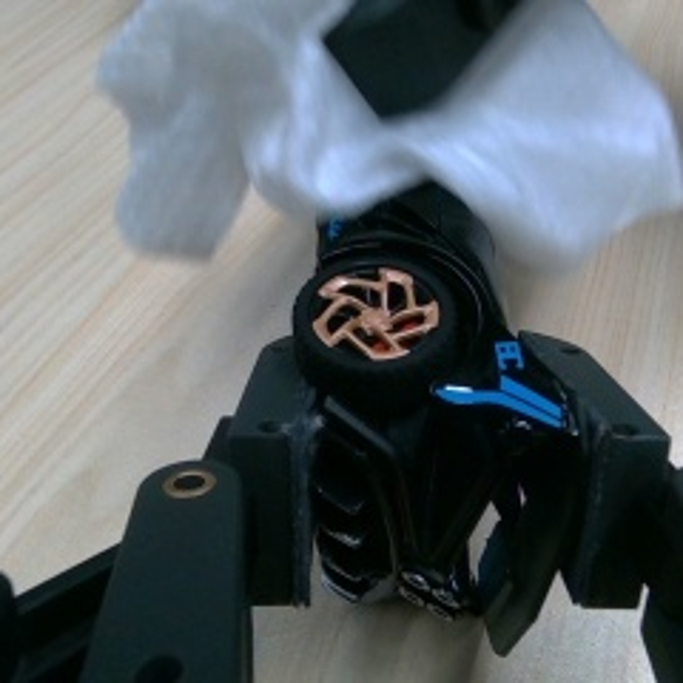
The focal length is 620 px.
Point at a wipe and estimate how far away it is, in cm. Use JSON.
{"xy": [547, 140], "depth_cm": 9.8}
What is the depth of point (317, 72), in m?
0.09
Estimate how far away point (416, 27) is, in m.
0.09
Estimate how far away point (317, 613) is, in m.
0.12
